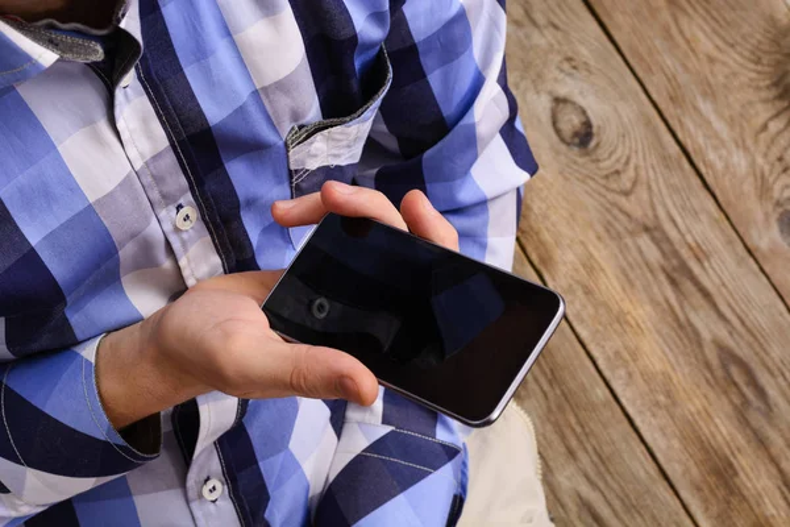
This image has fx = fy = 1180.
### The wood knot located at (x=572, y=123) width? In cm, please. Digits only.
2.9

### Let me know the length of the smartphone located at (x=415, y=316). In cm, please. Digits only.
13.0

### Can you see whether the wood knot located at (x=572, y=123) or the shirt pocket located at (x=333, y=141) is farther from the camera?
wood knot

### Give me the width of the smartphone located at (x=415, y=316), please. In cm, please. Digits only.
7.4

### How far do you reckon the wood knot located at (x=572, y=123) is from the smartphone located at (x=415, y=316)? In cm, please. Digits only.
38.3

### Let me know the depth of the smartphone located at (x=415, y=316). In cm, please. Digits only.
59.2

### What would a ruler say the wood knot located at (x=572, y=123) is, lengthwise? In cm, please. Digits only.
4.5

